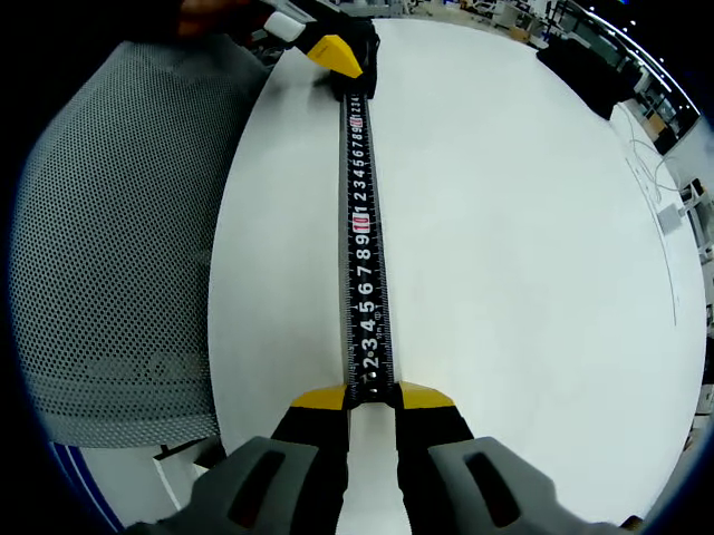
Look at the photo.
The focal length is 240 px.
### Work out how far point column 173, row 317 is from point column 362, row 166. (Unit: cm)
17.5 cm

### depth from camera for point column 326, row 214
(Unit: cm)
15.5 cm

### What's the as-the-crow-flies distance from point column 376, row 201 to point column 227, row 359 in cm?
14.5 cm

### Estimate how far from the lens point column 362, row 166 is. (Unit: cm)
15.4 cm

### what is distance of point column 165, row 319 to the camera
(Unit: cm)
12.2 cm

